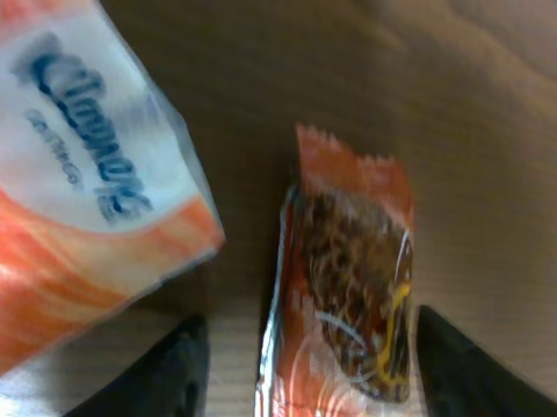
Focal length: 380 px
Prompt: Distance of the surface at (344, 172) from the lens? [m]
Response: Somewhere near 0.088 m.

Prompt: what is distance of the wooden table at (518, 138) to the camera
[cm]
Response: 14.4 cm.

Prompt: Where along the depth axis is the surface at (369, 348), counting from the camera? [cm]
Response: 8.7 cm, roughly.

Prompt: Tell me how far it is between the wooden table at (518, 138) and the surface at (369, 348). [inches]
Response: Just about 4.4 in.

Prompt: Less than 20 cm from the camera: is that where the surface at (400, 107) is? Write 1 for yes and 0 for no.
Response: 1

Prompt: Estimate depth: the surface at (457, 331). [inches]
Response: Close to 3.1 in.

